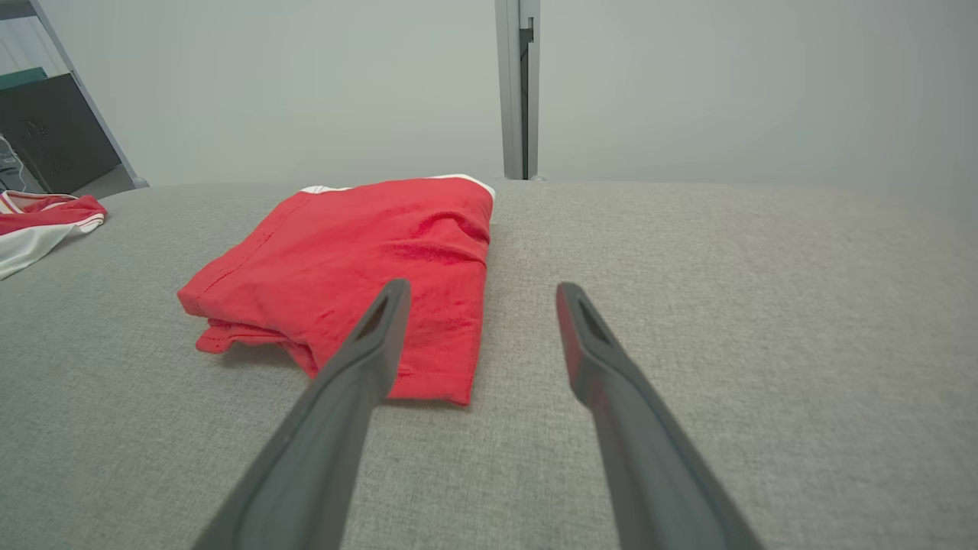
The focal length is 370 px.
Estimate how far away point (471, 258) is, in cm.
21.4
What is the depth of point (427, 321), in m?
0.186
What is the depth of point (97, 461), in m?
0.176
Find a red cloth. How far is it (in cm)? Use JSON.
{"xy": [286, 291], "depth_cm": 19.1}
